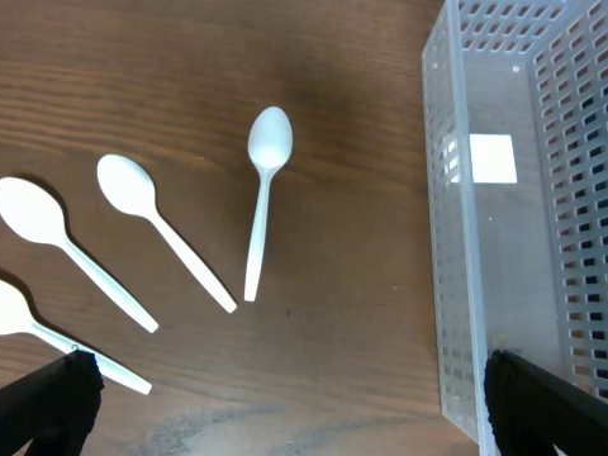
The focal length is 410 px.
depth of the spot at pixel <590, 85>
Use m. 0.321
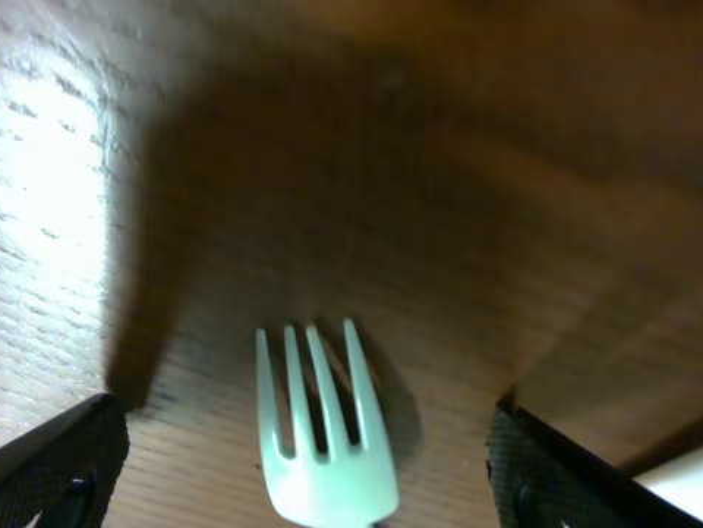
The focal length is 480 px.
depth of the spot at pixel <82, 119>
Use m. 0.060
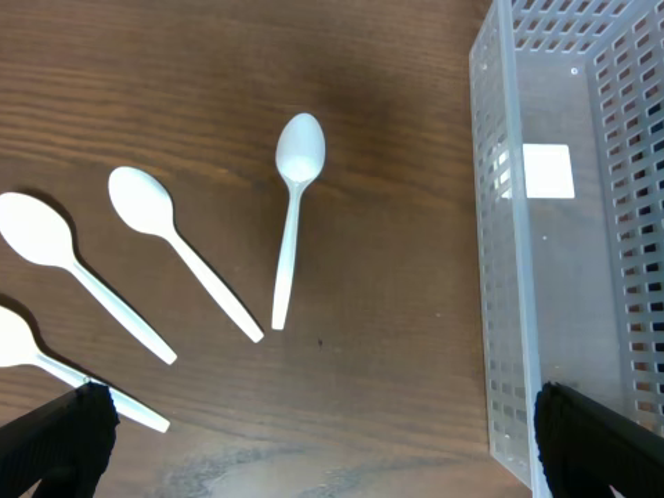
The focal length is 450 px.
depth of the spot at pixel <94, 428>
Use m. 0.087
